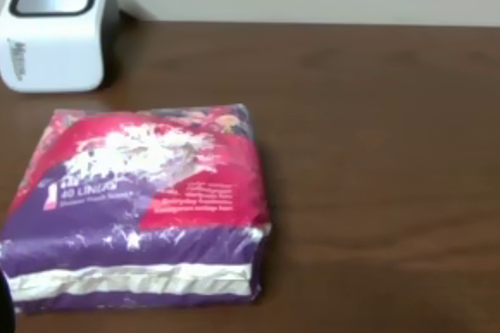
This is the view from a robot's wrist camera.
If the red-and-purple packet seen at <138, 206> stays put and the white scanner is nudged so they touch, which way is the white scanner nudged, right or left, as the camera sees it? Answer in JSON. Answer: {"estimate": "right"}
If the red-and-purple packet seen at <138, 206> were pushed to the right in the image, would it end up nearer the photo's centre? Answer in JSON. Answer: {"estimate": "yes"}
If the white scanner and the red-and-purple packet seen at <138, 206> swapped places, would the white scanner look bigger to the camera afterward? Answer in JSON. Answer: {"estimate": "yes"}
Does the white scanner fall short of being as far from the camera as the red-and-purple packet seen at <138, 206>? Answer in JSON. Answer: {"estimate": "no"}
